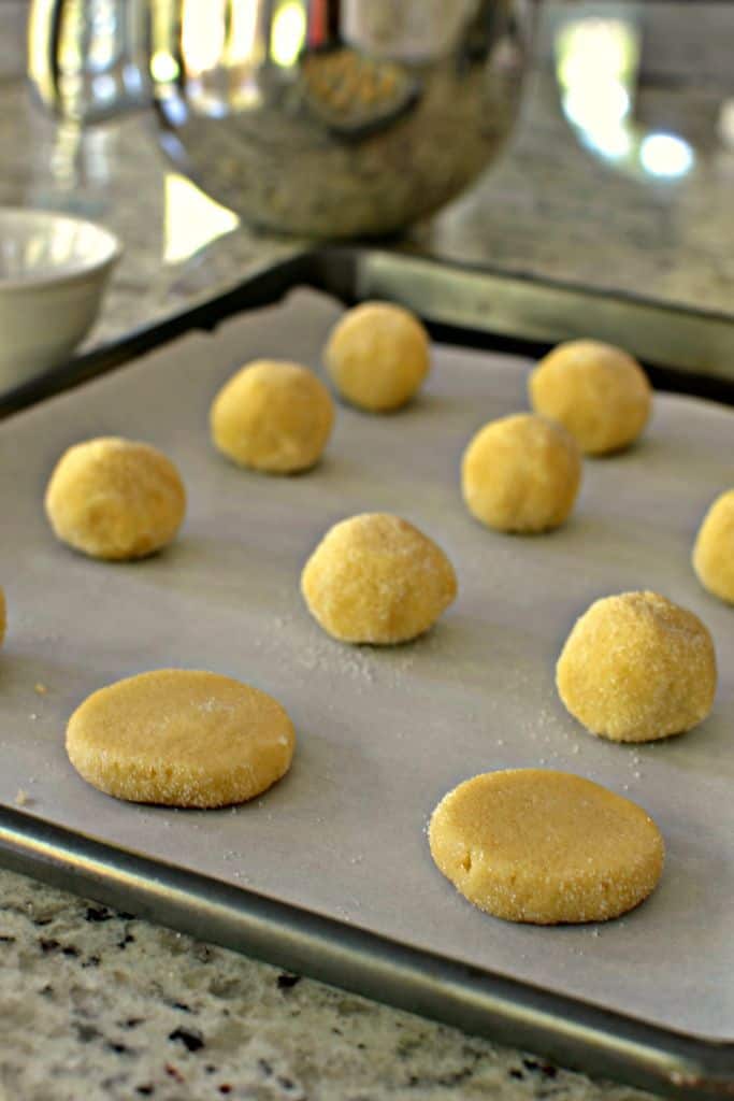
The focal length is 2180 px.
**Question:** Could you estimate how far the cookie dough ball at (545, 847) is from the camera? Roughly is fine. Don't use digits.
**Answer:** five hundred twenty-eight millimetres

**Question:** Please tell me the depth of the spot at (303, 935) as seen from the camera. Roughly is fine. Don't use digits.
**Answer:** four hundred eighty-nine millimetres

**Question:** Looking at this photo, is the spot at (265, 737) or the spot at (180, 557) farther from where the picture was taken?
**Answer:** the spot at (180, 557)

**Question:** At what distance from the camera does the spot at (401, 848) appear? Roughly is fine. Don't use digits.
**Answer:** five hundred forty-eight millimetres

